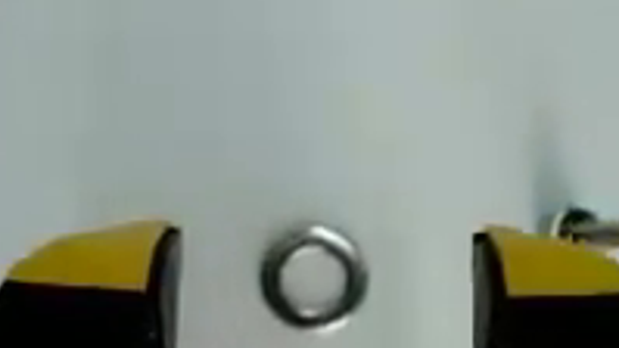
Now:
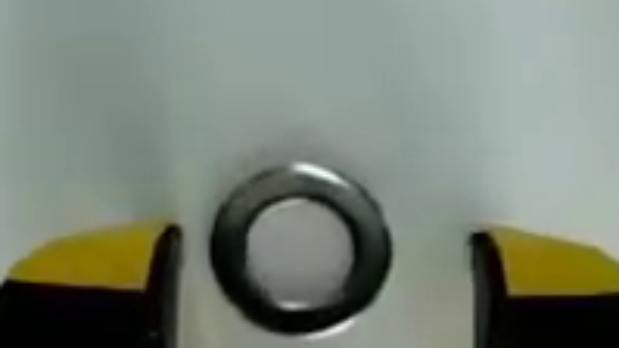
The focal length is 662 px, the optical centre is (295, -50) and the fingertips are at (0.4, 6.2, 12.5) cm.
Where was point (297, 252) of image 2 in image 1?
[310, 279]
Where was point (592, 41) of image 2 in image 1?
[501, 160]
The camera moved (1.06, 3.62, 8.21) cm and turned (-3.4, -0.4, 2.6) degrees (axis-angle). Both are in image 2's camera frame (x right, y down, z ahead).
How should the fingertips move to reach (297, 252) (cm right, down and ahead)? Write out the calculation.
Match in image 1: (310, 279)
Lens distortion: too large to triangulate
Depth ≈ 11.9 cm
Right of the camera ≈ 0.1 cm
Down from the camera ≈ 5.9 cm
Offset = (right, down, depth) - fingertips = (0.1, 5.9, 11.9) - (0.4, 6.2, 12.5) = (-0.3, -0.3, -0.6) cm
If I closed now, would that point be between the fingertips? yes
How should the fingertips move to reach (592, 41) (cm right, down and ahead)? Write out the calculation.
Match in image 1: (501, 160)
Lens distortion: significant, but it mostly cancels in the depth
Without the rotation = (501, 160) rotated by (3.4, 0.4, -2.6) degrees = (511, 108)
Disparity in x = 511 - 592 = -81 px
Pixels from centre = 511 - 295 = 216 px
Depth = (focal length * move right - pixels from centre * move ahead) / disparity = (662 * 1.06 - 216 * 8.21) / (-81) = (701.72 - 1773.36) / (-81) = -1071.64 / (-81) = 13.2 cm
Right of the camera ≈ 6.4 cm
Down from the camera ≈ 2.0 cm
Offset = (right, down, depth) - fingertips = (6.4, 2.0, 13.2) - (0.4, 6.2, 12.5) = (6.0, -4.2, 0.7) cm
If I closed now, would that point be between the fingertips? no
